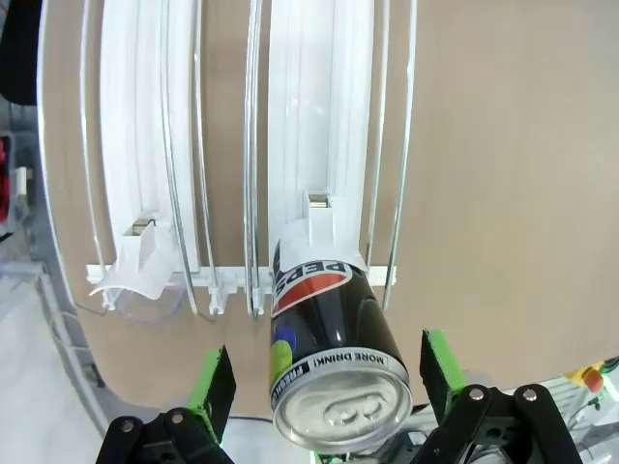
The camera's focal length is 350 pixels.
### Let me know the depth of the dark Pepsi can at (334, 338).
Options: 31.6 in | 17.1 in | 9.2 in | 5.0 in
5.0 in

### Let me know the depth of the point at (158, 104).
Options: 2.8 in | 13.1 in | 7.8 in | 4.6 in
7.8 in

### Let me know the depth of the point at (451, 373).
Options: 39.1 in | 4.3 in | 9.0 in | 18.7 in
4.3 in

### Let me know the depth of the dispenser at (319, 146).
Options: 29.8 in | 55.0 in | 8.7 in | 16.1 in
8.7 in

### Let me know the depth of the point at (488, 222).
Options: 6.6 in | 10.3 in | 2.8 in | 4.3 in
10.3 in

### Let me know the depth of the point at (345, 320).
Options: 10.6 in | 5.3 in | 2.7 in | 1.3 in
5.3 in

